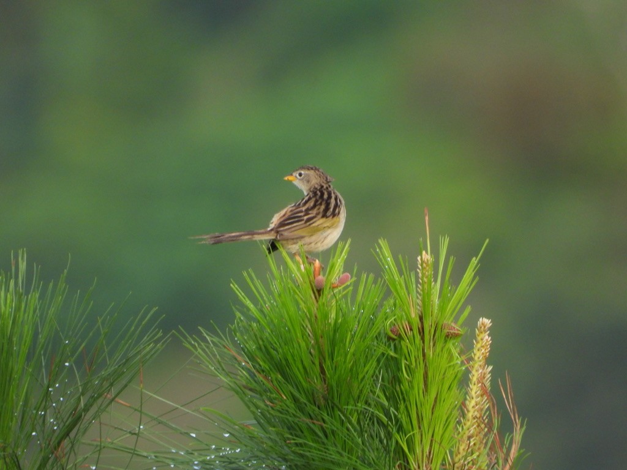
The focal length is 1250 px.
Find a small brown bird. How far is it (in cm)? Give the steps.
Position in the image: (299, 217)
Opposite edges: (201, 242), (341, 199)
Apparent size = √((341 - 201)² + (242 - 199)²) = 146 px
Actual size ≈ 12.5 cm
Depth = focal length · actual size / apparent size = 1250 · 12.5 / 146 = 107.0 cm
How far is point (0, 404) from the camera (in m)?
0.679
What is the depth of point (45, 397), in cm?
69.4
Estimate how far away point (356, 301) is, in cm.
69.3
